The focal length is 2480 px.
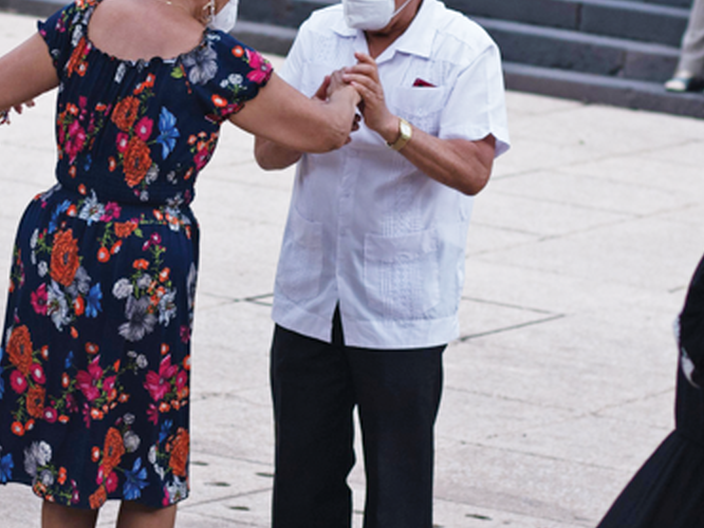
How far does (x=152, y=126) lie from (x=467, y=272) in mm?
5495

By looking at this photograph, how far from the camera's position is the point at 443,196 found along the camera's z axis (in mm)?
5423

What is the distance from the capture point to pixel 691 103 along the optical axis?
15147 mm

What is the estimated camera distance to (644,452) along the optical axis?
7.79 metres

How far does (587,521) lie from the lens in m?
7.07

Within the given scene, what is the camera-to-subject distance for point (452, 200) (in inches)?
215

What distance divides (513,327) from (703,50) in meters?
6.33

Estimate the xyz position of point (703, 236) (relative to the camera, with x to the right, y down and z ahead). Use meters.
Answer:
(1.62, -0.13, 11.52)

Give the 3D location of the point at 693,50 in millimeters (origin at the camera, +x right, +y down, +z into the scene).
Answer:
(2098, -1312, 15302)

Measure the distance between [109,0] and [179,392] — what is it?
0.79 meters

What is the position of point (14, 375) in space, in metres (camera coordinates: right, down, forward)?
(-0.67, 0.22, 4.93)

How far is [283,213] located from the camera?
35.8 feet

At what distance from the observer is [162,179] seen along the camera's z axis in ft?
15.9

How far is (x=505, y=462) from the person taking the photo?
7.60m

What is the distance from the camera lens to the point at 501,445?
7.79 metres
